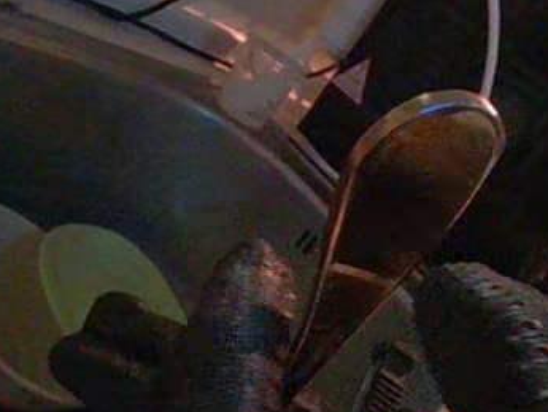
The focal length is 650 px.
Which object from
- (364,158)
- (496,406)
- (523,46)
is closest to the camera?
(496,406)

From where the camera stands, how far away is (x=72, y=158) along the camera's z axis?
51.8 centimetres

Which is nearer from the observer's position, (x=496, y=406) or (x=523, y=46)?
(x=496, y=406)

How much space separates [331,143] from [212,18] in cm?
16.8

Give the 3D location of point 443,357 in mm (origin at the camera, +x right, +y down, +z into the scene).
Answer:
(23, 21, 87)

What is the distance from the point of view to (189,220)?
23.12 inches

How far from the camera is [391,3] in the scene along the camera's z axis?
0.585 m

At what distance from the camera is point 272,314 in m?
0.082

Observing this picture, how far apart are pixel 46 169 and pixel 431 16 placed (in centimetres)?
34.5

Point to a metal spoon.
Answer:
[415,171]

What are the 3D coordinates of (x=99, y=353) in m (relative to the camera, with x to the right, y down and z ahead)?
(-0.046, 0.039, 0.168)

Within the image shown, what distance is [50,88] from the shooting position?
48.1 centimetres

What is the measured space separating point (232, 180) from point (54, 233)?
17.4cm

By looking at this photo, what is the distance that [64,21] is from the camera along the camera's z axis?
49.5 cm

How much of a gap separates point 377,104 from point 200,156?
16.8cm

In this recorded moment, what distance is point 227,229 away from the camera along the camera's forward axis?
0.583 metres

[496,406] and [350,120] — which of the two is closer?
[496,406]

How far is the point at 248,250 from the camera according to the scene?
10.0 cm
